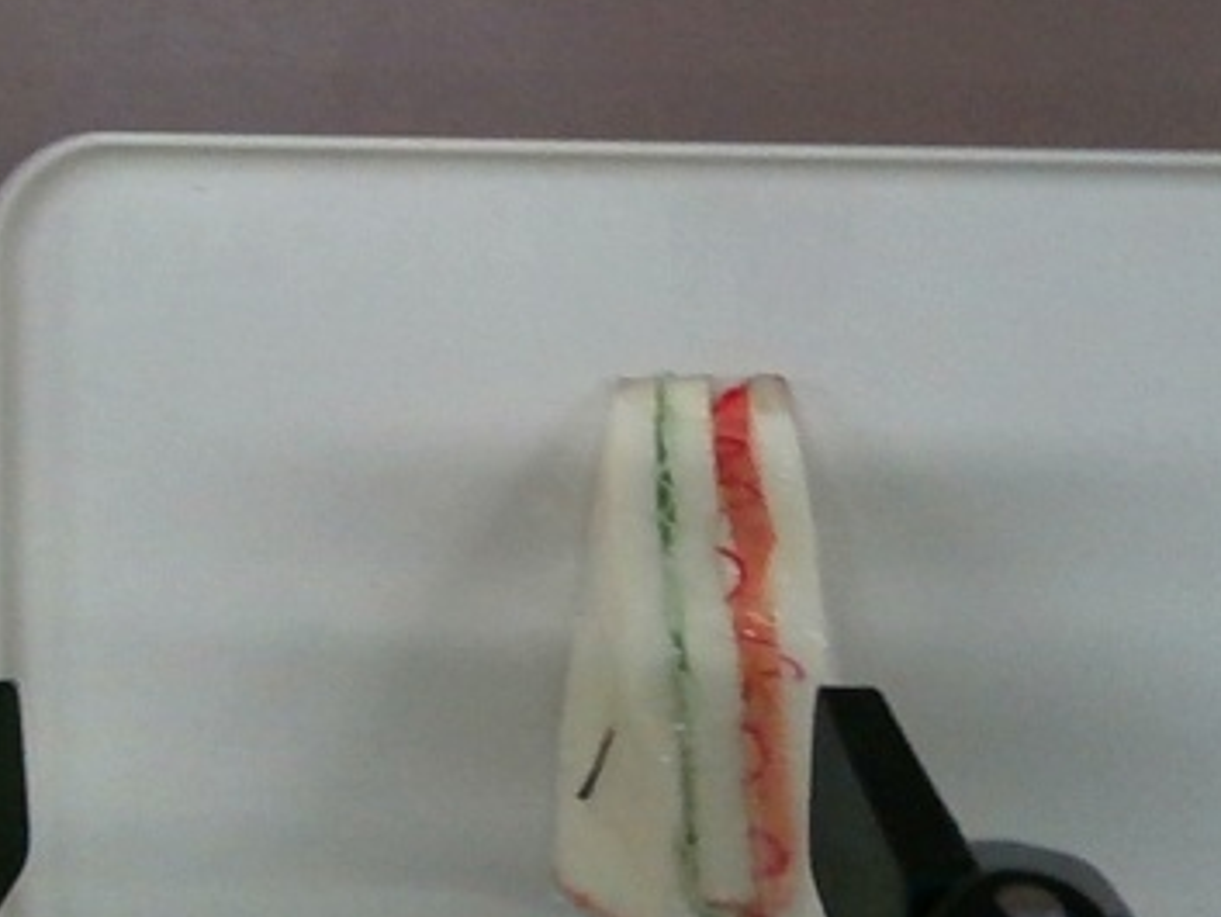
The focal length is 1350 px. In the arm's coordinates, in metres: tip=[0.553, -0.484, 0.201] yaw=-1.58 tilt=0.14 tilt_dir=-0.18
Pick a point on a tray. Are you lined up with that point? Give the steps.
Tray: pixel (299, 375)
Going straight down, the gripper lands at: (461, 450)
Offset right in the image ≈ -0.044 m
Offset up in the image ≈ 0.022 m
Image right, in the arm's axes = (cos(yaw), sin(yaw)) = (cos(-1.58), sin(-1.58)) = (-0.009, -1.000)
Image up, in the arm's axes = (-sin(yaw), cos(yaw)) = (1.000, -0.009)
Move = offset right × image right + offset up × image up = -0.044 × (-0.009, -1.000) + 0.022 × (1.000, -0.009) = (0.022, 0.044) m
Target = tip + move = (0.553, -0.484) + (0.022, 0.044) = (0.575, -0.440) m
Distance to move = √(0.022² + 0.044²) = 0.049 m
Lined up (within 0.02 m)? 0.049 ≥ 0.02, so no
